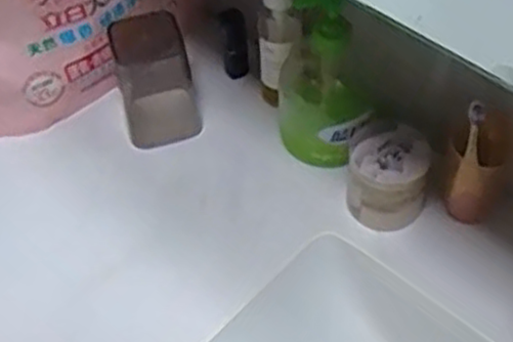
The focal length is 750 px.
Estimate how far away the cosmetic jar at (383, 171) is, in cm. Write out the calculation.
Edge pixels: (396, 124), (396, 230)
True span ~ 8.6 cm
Span in pixels = 230 - 124 = 106 px
Depth = focal length * true span / span in pixels = 750 * 8.6 / 106 = 60.8 cm
